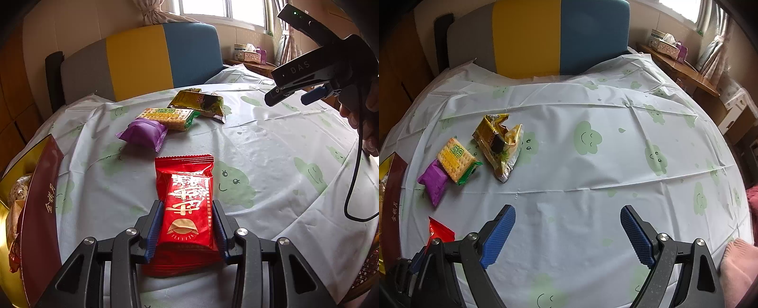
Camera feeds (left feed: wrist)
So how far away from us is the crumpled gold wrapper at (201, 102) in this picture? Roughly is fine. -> 250 millimeters.
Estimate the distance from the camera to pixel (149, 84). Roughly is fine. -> 796 millimeters.
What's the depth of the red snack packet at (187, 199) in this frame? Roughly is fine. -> 110 millimeters.
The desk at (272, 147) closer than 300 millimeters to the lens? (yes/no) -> Yes.
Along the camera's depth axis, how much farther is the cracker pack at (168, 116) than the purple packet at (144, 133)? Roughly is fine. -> 38 millimeters.
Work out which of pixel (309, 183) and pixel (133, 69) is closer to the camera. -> Pixel (309, 183).
